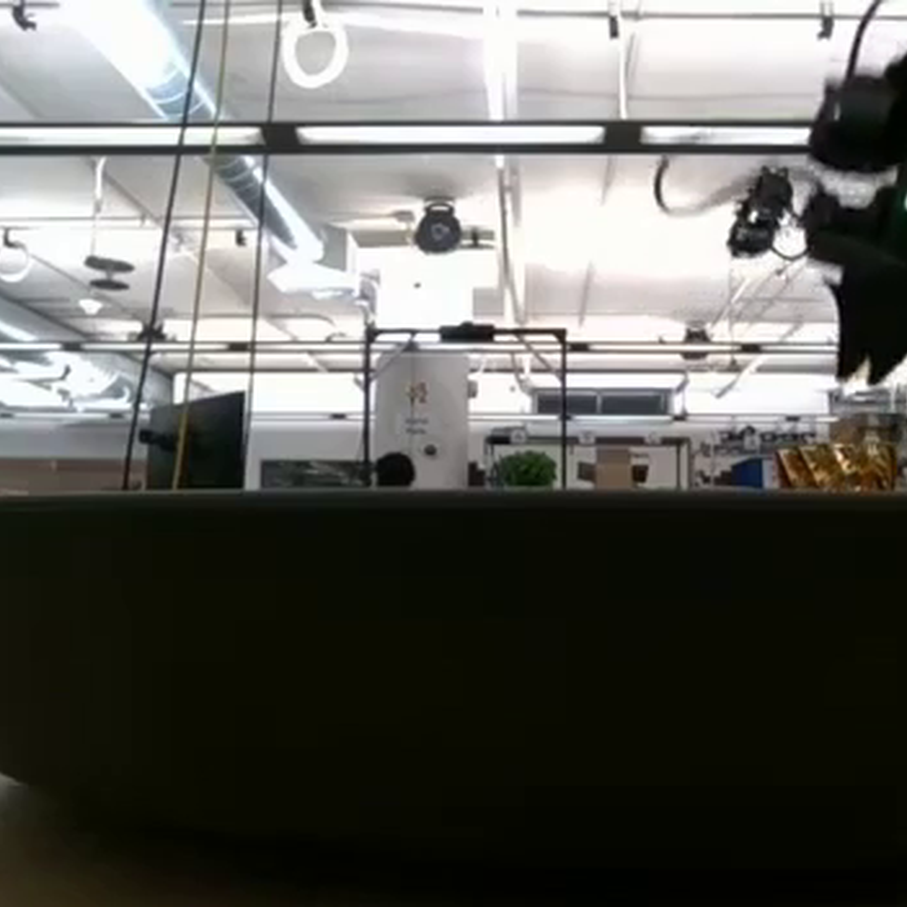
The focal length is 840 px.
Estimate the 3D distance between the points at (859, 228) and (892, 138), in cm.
7.0
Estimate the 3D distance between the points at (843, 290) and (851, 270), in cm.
5.5
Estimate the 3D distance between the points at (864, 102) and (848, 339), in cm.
17.7
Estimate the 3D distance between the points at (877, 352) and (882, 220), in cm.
10.5
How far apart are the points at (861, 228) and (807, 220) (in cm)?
3.9
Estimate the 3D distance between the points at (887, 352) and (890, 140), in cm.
15.7
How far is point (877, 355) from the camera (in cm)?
66.6
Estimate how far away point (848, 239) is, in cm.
56.1
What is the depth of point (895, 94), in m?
0.610
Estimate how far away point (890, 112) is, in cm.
61.1
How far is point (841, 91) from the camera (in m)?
0.641
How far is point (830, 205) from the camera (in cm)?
62.2
